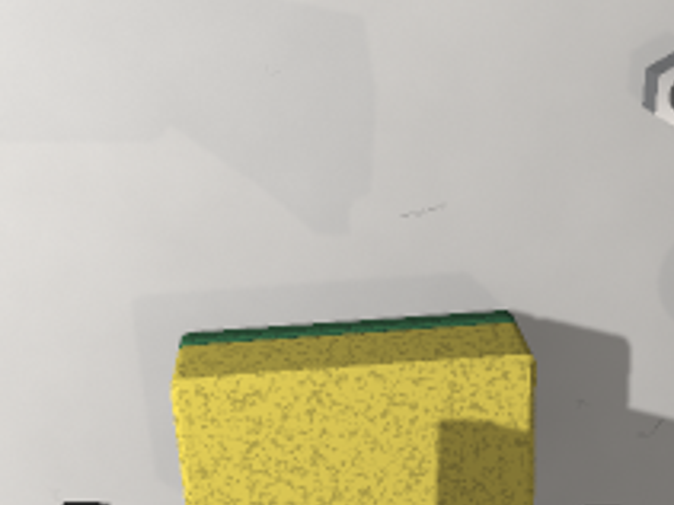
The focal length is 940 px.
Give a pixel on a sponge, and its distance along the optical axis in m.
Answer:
[356, 439], 0.228 m

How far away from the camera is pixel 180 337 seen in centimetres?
24.3

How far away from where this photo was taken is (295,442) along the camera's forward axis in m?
0.23

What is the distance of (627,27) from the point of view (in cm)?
21.7

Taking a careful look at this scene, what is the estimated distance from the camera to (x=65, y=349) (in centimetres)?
24.3
